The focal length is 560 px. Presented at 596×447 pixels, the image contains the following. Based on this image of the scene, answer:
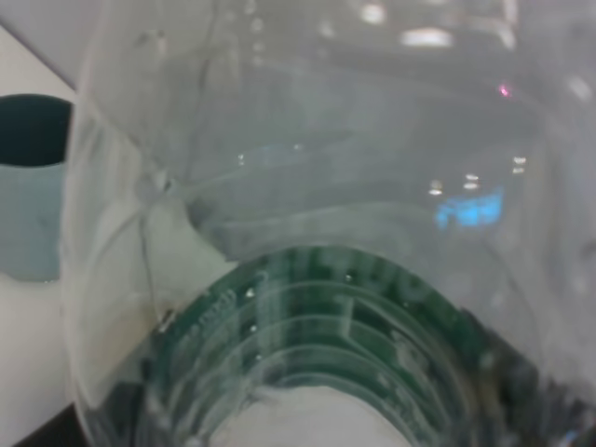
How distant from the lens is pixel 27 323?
373 millimetres

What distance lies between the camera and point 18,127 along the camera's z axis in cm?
39.2

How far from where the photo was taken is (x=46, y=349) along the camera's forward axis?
1.199 ft

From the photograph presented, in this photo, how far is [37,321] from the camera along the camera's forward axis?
37.8 centimetres

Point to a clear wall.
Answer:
[307,186]

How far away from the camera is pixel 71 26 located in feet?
1.922
